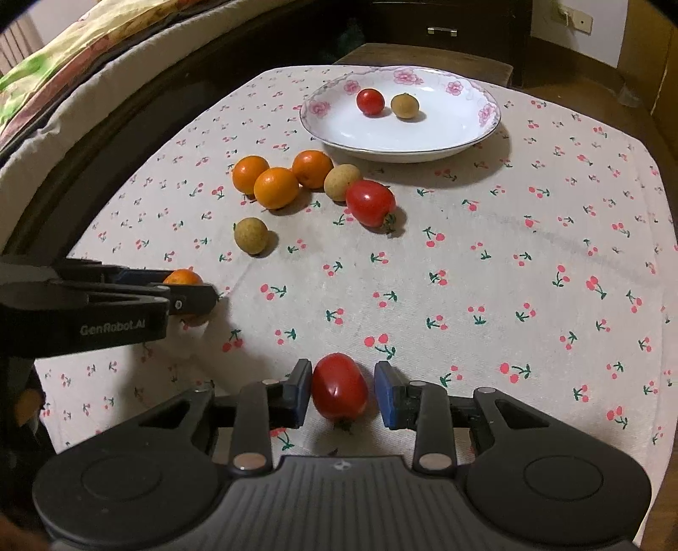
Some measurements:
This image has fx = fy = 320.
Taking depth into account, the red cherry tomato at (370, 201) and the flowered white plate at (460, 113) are 16.7 cm apart.
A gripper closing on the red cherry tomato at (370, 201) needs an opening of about 3.5 cm.
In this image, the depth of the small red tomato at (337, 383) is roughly 13.1 cm.
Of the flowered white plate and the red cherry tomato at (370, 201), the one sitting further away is the flowered white plate.
